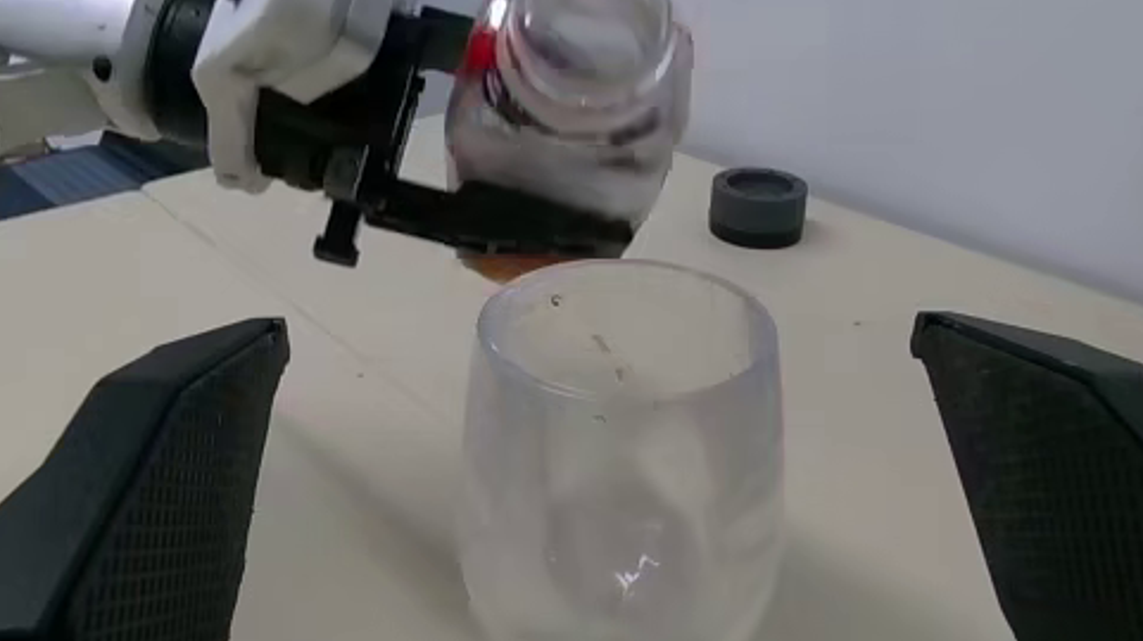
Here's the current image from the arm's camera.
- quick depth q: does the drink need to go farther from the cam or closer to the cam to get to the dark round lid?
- farther
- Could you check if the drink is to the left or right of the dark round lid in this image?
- left
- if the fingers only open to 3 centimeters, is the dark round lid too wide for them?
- yes
